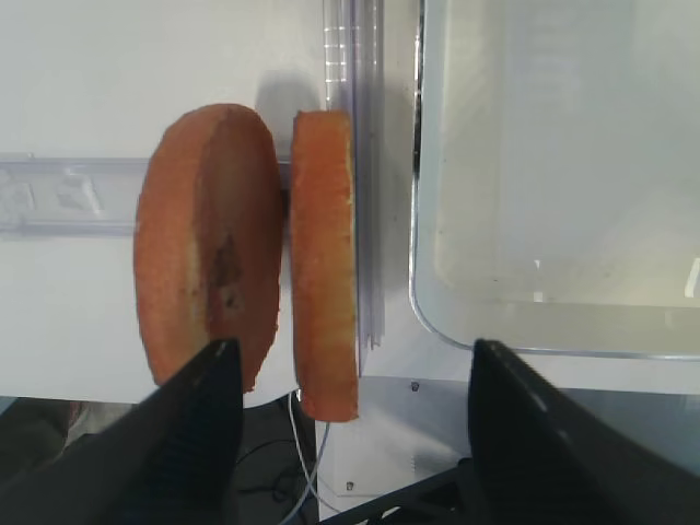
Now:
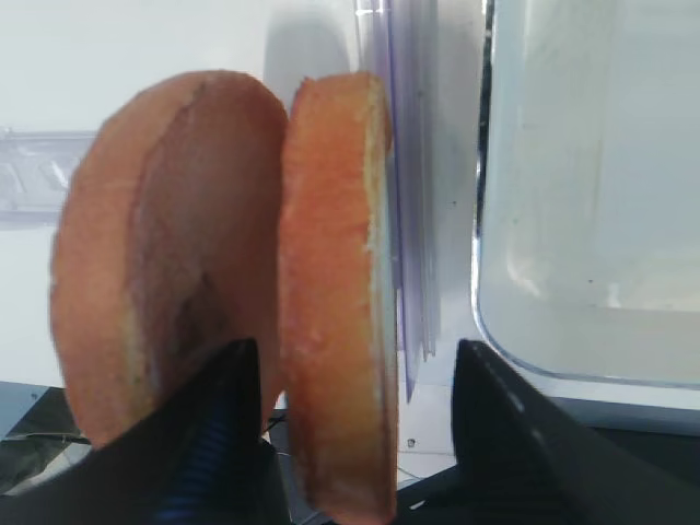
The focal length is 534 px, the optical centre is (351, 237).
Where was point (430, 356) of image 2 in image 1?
[376, 346]
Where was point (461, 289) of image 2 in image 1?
[399, 292]
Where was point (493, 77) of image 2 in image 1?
[422, 123]
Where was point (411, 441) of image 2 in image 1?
[350, 484]
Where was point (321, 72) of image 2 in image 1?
hidden
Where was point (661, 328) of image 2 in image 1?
[546, 314]
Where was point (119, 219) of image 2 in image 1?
[188, 184]
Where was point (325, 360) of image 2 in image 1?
[322, 269]
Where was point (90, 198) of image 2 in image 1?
[167, 171]
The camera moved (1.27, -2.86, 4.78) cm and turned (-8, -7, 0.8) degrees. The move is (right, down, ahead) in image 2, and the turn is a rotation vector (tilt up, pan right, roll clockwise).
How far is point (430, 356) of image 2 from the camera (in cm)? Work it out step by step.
Match in image 1: (376, 346)
Lens distortion: small
Corrected for the turn = (376, 346) rotated by (8, 7, -0.8) degrees = (442, 270)
Parallax in y = 270 - 356 = -86 px
Pixels from centre = 270 - 237 = 33 px
Depth = (focal length × move down - pixels from centre × move ahead) / parallax = (534 × (-2.86) - 33 × 4.78) / (-86) = (-1527.24 - 157.74) / (-86) = -1684.98 / (-86) = 19.6 cm
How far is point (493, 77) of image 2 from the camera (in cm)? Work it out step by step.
Match in image 1: (422, 123)
Lens distortion: small
Corrected for the turn = (422, 123) rotated by (8, 7, -0.8) degrees = (492, 37)
Parallax in y = 37 - 77 = -40 px
Pixels from centre = 37 - 237 = -200 px
Depth = (focal length × move down - pixels from centre × move ahead) / parallax = (534 × (-2.86) - (-200) × 4.78) / (-40) = (-1527.24 - (-956)) / (-40) = -571.24 / (-40) = 14.3 cm
